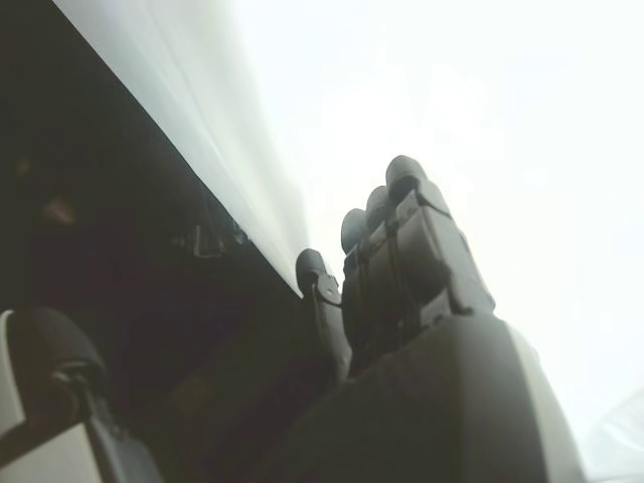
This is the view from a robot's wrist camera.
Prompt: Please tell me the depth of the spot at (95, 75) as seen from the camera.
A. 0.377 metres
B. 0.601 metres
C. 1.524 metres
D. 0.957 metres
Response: A

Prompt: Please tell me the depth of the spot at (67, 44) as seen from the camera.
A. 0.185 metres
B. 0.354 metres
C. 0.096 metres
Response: B

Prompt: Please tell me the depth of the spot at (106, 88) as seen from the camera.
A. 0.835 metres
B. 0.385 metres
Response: B

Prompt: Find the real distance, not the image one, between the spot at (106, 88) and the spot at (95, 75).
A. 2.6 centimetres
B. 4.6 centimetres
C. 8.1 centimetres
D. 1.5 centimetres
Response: D

